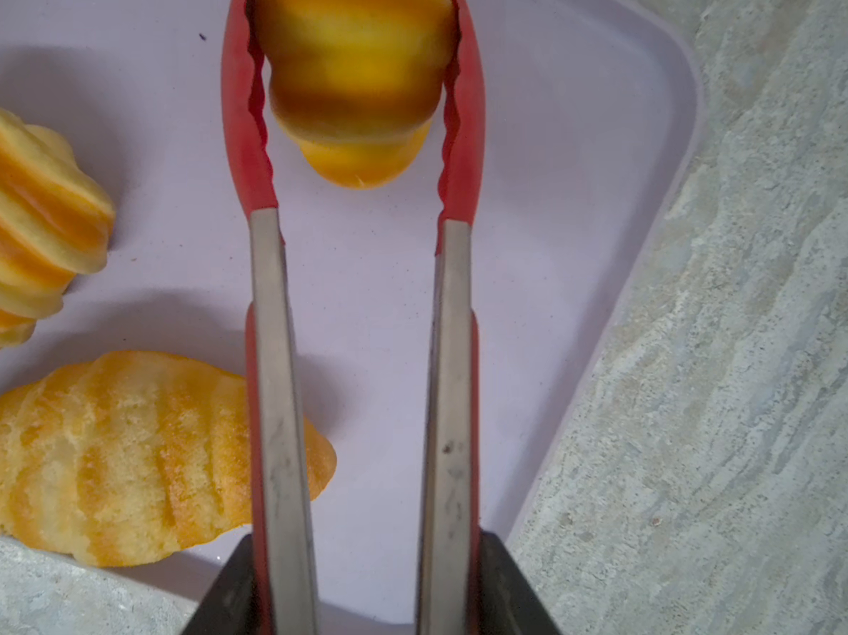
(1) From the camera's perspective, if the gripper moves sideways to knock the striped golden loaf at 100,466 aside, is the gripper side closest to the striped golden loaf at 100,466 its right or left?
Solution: left
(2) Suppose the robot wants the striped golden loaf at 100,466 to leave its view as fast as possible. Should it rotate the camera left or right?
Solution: right
